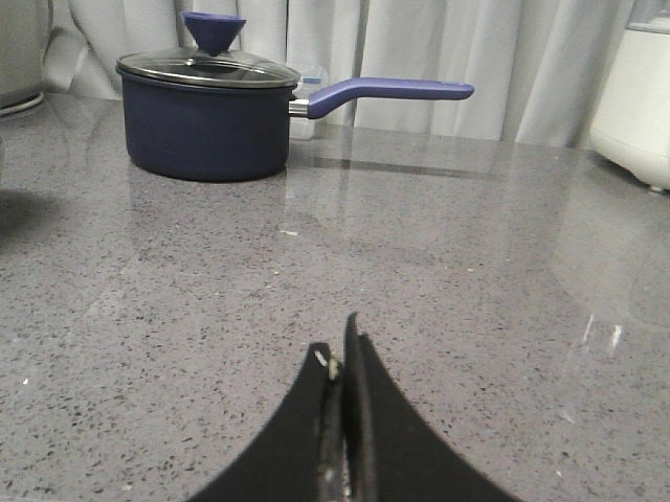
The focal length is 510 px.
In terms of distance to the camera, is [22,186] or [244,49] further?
[244,49]

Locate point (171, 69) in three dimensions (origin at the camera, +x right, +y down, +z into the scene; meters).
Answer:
(-0.141, -0.143, 0.433)

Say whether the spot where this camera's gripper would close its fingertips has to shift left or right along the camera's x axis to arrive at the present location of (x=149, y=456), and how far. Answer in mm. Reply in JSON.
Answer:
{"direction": "left", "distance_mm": 71}

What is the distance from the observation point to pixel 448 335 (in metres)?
0.28

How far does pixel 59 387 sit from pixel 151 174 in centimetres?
28.8

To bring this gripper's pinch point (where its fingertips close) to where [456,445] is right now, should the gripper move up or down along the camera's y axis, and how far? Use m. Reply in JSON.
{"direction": "down", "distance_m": 0.051}

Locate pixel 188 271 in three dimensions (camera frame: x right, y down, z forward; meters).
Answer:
(-0.092, 0.019, 0.316)

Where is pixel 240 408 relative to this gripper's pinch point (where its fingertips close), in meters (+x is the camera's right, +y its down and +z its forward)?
(-0.042, 0.039, 0.099)

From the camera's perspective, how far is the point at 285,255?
34.6 centimetres

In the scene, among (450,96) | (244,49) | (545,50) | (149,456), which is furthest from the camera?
(244,49)

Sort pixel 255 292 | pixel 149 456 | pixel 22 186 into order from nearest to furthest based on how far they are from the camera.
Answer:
1. pixel 149 456
2. pixel 255 292
3. pixel 22 186

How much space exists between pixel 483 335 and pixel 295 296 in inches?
4.22

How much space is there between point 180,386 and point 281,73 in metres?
0.34

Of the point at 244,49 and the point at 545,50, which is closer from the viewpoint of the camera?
the point at 545,50

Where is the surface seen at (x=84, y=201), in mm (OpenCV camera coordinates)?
(-199, -30, 405)

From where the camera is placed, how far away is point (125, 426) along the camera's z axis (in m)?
0.20

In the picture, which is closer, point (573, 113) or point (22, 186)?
point (22, 186)

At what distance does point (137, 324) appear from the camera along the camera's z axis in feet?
0.86

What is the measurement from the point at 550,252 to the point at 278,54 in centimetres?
47.7

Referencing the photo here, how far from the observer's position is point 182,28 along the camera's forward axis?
2.339ft

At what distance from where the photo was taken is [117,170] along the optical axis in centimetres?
47.5

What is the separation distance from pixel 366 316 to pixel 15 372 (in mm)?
169

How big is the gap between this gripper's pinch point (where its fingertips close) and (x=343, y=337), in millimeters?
151

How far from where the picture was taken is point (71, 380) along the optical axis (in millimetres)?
224

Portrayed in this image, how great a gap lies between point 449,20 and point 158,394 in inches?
24.26

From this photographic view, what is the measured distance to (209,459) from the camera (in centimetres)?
19.2

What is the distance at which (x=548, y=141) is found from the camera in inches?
28.24
